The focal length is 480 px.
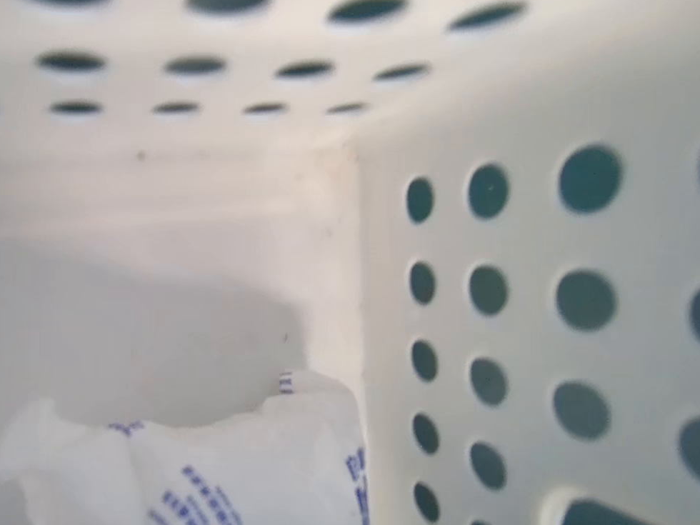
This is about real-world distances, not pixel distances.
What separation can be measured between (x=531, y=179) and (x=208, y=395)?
0.233 ft

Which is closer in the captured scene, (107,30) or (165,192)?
(107,30)

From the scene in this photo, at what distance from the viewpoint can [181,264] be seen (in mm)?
96

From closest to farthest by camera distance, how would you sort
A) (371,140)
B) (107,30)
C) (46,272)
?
(107,30) < (46,272) < (371,140)

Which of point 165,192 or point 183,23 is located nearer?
point 183,23

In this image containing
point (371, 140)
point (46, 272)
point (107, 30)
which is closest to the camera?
point (107, 30)

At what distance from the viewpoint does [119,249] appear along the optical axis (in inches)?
3.52

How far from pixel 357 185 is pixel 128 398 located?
0.218ft

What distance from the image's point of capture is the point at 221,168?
0.10m

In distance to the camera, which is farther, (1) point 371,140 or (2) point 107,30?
(1) point 371,140

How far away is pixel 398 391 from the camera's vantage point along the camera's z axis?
10.8 centimetres

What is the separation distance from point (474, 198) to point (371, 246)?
30mm

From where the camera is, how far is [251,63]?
0.06 metres

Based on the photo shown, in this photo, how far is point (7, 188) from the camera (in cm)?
7.9

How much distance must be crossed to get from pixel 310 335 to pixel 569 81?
0.214 ft

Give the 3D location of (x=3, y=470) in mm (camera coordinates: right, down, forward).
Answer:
(-70, 39, 81)

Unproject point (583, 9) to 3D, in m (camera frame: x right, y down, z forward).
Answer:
(0.026, -0.027, 0.066)

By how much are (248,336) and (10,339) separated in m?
0.05

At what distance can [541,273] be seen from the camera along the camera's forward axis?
78mm

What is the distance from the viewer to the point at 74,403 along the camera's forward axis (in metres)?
0.09

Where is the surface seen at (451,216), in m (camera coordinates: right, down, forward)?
(0.016, -0.007, 0.090)

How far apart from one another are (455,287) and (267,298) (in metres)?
0.04

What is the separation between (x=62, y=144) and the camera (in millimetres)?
75
